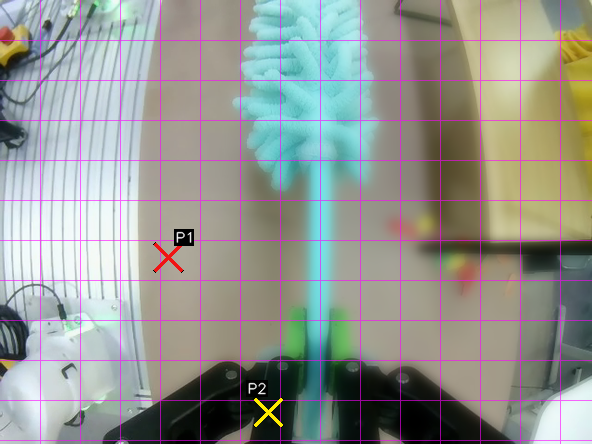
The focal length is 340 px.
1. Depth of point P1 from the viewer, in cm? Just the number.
44.0
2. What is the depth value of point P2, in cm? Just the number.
8.3
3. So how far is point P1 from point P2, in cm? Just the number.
39.0
